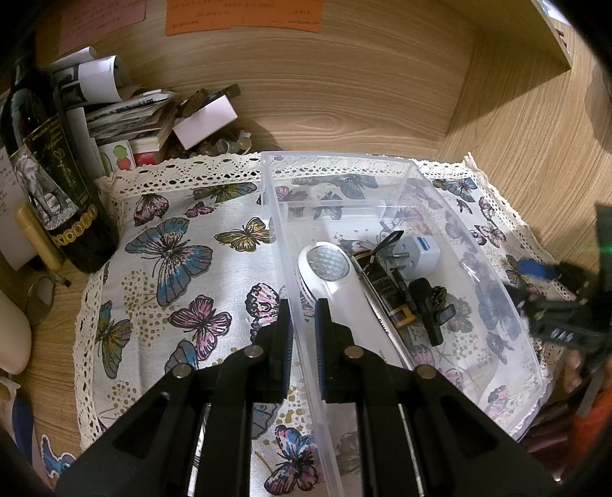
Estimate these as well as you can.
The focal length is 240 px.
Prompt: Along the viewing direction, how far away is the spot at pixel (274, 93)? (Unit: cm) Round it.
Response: ~28cm

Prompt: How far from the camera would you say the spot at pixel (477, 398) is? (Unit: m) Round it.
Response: ~0.13m

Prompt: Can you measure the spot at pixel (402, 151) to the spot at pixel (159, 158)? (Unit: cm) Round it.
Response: ~43cm

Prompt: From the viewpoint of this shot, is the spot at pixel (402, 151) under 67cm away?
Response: yes

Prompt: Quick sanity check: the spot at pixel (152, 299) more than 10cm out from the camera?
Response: yes

